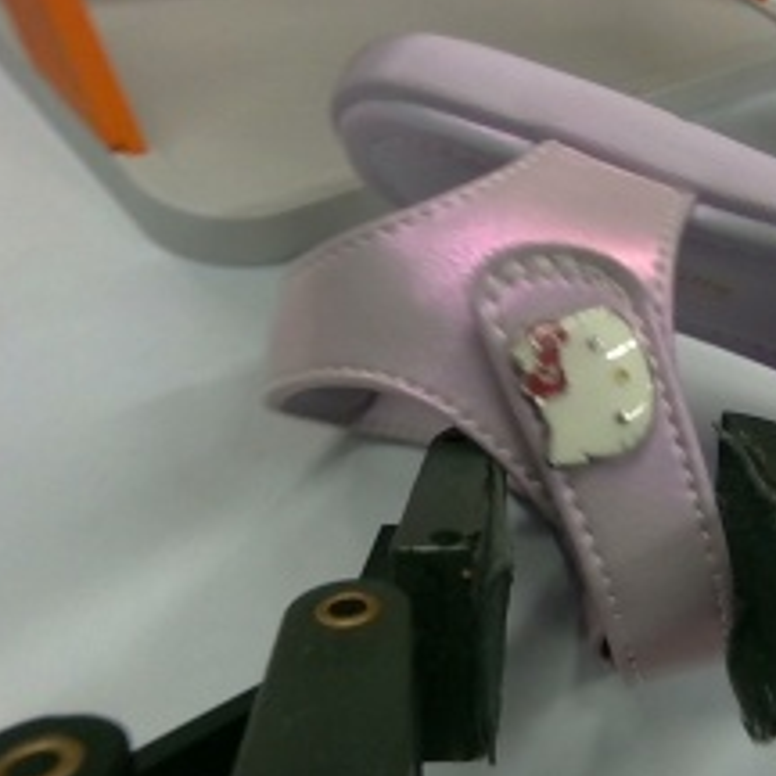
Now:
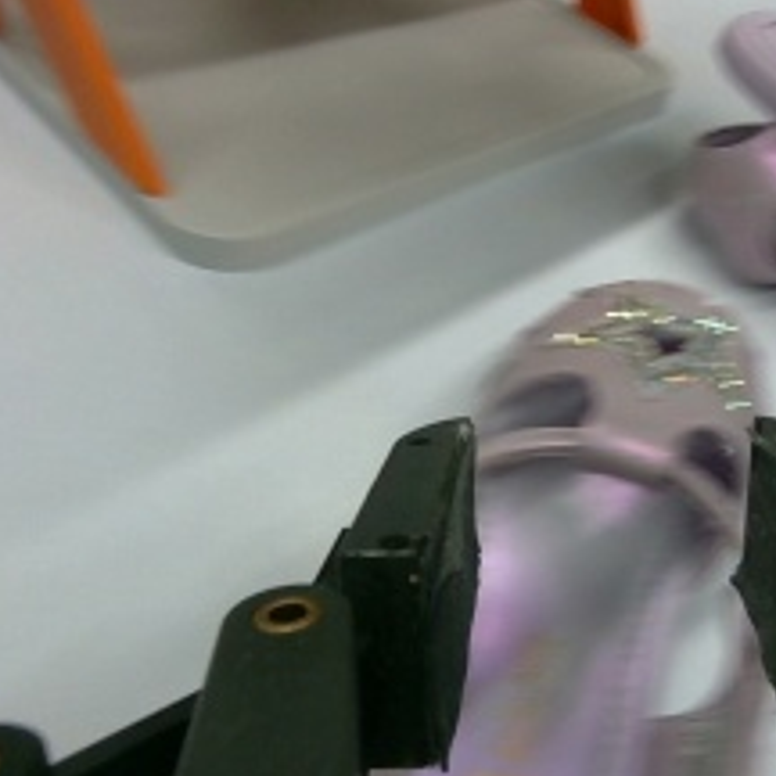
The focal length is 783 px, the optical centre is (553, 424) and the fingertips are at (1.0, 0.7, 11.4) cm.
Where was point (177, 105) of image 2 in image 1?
[160, 39]
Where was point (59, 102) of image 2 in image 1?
out of view
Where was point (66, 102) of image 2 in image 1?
[9, 22]
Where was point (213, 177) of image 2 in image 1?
[208, 131]
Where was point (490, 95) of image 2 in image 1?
[587, 44]
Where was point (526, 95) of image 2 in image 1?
[633, 46]
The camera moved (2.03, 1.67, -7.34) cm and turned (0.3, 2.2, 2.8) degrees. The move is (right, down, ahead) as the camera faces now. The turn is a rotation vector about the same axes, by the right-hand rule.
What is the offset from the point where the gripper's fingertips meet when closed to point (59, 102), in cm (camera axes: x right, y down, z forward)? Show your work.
Match in image 1: out of view, so can't triangulate
Depth ≈ 25.2 cm
Right of the camera ≈ -16.1 cm
Down from the camera ≈ -10.5 cm
Offset = (right, down, depth) − fingertips = (-16.1, -10.5, 25.2) − (1.0, 0.7, 11.4) = (-17.1, -11.2, 13.8) cm
Is that point where the fingertips would close? no
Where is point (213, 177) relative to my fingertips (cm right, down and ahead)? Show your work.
Match in image 1: (208, 131)
Lens distortion: small
Without the rotation = (208, 131) rotated by (-0.3, -2.2, -2.8) degrees = (158, 149)
Shift in x = 158 − 213 = -55 px
Pixels from centre = 158 − 553 = -395 px
Depth = (focal length × move right − pixels from centre × move ahead) ÷ shift = (783 × 2.03 − (-395) × (-7.34)) ÷ (-55) = (1589.49 − 2899.3) ÷ (-55) = -1309.81 ÷ (-55) = 23.8 cm
Right of the camera = (x − centre x) × depth ÷ focal length = (213 − 553) × 23.8 ÷ 783 = -10.3 cm
Down from the camera = (y − centre y) × depth ÷ focal length = (177 − 424) × 23.8 ÷ 783 = -7.5 cm
Offset = (right, down, depth) − fingertips = (-10.3, -7.5, 23.8) − (1.0, 0.7, 11.4) = (-11.3, -8.2, 12.4) cm
Is that point where the fingertips would close? no
